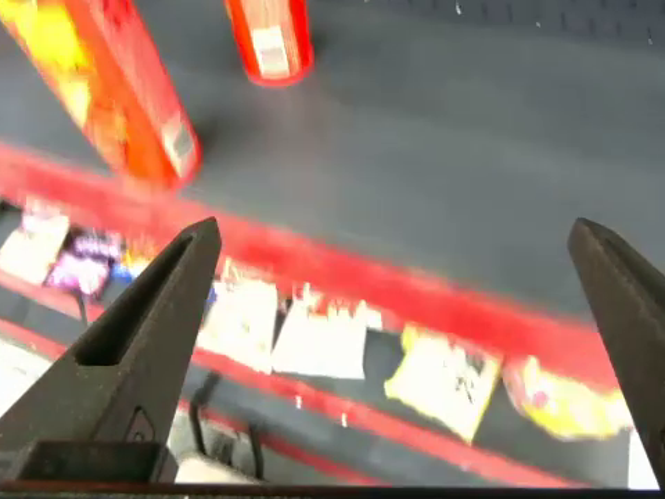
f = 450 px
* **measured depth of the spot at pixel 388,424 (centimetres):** 66
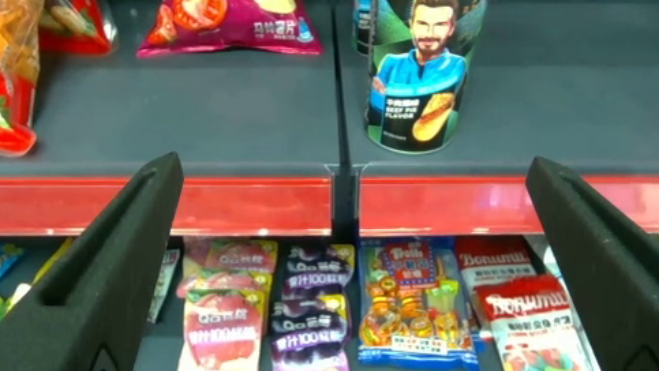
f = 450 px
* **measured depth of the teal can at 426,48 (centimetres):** 25
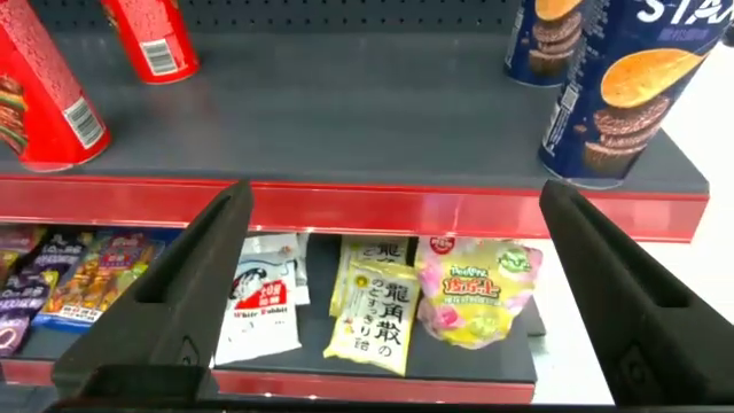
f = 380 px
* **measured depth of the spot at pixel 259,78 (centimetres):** 41
